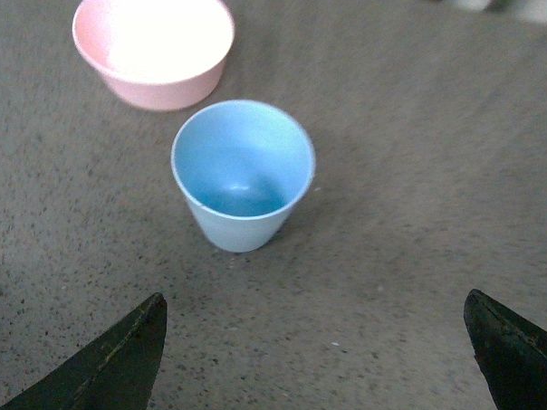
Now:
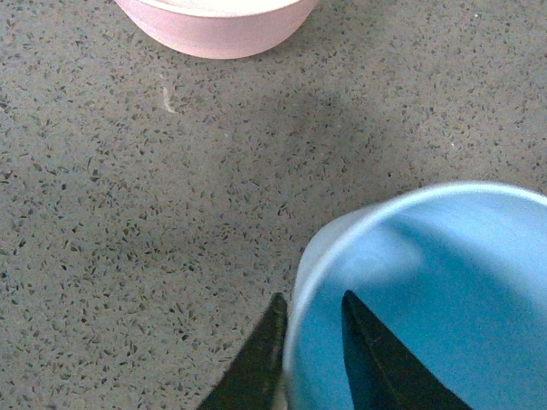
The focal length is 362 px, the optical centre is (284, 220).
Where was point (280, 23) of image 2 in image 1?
[194, 88]
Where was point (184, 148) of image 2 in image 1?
[143, 156]
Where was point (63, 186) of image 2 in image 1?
[72, 177]
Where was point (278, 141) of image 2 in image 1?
hidden
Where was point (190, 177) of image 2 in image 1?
[146, 171]
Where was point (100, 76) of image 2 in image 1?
[96, 122]
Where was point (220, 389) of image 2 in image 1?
on the gripper
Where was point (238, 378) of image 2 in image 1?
on the gripper
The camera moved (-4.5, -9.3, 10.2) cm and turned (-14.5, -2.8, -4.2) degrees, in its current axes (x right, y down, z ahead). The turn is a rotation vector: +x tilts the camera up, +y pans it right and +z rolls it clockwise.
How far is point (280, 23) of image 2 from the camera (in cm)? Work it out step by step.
Same point in image 1: (194, 88)
Lens distortion: small
With the camera's turn undone = (194, 88) rotated by (14.5, 2.8, 4.2) degrees = (216, -34)
Parallax in x = 216 - 280 = -64 px
Pixels from centre = 216 - 284 = -68 px
Depth = (focal length * move right - pixels from centre * move ahead) / parallax = (362 * (-4.5) - (-68) * 10.2) / (-64) = (-1629 - (-693.6)) / (-64) = -935.4 / (-64) = 14.6 cm
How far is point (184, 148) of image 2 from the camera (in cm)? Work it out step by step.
Same point in image 1: (143, 156)
Lens distortion: small
With the camera's turn undone = (143, 156) rotated by (14.5, 2.8, 4.2) degrees = (161, 46)
Parallax in y = 46 - 148 = -102 px
Pixels from centre = 46 - 220 = -174 px
Depth = (focal length * move down - pixels from centre * move ahead) / parallax = (362 * (-9.3) - (-174) * 10.2) / (-102) = (-3366.6 - (-1774.8)) / (-102) = -1591.8 / (-102) = 15.6 cm
